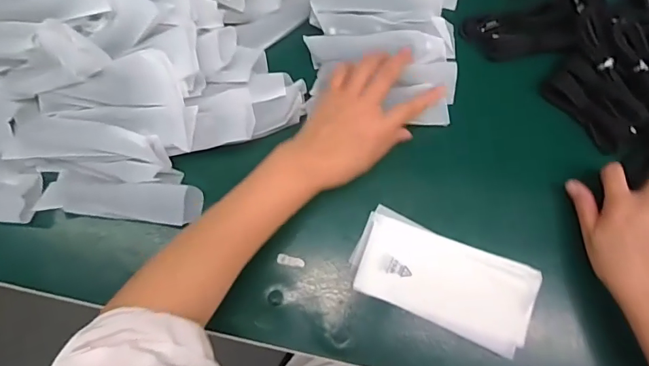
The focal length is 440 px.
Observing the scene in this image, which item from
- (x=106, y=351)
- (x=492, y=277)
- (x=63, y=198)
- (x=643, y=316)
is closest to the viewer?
(x=106, y=351)

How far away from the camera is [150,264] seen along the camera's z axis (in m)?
0.386

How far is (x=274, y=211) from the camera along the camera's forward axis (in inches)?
16.67

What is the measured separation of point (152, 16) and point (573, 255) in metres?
0.507

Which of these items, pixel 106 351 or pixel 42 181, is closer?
pixel 106 351

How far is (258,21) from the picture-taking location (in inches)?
20.04

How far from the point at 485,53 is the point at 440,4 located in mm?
77

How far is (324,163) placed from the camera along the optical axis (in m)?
0.419

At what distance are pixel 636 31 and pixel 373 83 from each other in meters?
0.290

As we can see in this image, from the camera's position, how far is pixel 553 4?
0.483m

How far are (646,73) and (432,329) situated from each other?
13.72 inches

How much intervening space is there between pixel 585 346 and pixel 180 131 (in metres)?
0.477

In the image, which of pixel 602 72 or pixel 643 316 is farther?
pixel 602 72

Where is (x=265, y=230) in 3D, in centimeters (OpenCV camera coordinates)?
(-5.4, 4.6, 42.5)

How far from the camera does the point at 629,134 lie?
1.435 ft

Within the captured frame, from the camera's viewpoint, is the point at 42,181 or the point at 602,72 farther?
the point at 42,181

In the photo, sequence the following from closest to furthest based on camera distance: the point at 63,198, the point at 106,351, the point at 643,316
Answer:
the point at 106,351 → the point at 643,316 → the point at 63,198

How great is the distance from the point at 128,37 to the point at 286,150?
0.191 metres

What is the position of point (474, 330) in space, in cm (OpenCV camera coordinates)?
(15.0, 14.7, 42.2)

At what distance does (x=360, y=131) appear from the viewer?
41.3 centimetres

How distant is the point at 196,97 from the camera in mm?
465

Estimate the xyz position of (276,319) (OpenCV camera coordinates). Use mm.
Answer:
(-47, 139, 452)

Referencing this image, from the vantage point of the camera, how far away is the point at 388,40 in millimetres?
479
